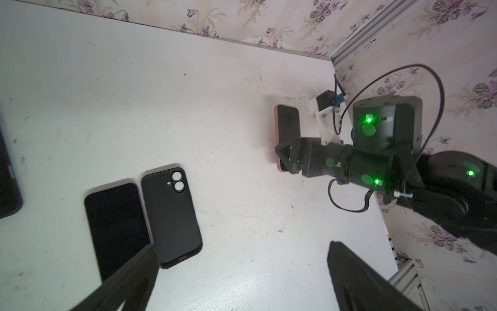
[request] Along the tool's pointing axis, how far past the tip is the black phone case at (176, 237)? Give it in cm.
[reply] 15.1 centimeters
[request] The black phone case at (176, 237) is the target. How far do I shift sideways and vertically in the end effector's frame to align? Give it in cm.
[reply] 11.6 centimeters to the left / 17.0 centimeters down
